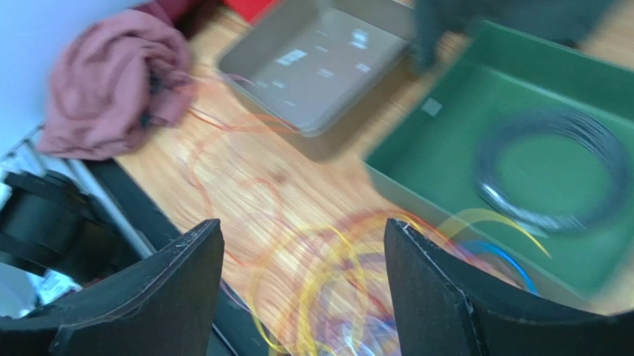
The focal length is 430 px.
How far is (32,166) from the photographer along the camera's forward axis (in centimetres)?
61.3

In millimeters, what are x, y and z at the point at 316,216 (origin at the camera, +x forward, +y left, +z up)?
(428, 1, -39)

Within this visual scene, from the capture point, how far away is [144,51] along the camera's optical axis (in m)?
0.536

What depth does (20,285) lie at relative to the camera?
499 mm

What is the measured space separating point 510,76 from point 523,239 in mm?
173

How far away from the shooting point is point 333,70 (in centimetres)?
51.7

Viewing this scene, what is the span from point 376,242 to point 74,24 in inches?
21.50

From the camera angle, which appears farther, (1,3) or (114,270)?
(1,3)

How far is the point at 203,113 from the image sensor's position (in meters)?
0.552

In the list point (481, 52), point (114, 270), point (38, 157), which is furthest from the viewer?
point (38, 157)

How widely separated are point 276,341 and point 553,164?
0.953 feet

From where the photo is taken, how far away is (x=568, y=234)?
0.348 metres

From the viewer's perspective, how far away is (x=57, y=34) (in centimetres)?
60.6

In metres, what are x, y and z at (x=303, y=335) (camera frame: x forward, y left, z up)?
(0.371, 0.012, -0.138)

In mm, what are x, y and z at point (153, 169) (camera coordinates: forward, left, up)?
(529, 205, 11)

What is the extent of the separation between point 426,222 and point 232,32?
413 mm

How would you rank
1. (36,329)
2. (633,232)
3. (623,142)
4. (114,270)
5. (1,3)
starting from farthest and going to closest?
1. (1,3)
2. (114,270)
3. (623,142)
4. (633,232)
5. (36,329)

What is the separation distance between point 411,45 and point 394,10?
0.070m

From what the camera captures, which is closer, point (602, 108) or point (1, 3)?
point (602, 108)

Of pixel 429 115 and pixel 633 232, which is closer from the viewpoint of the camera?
pixel 633 232

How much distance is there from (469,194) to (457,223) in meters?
0.071

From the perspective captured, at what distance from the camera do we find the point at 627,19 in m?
0.432

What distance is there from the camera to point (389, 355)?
1.114 ft
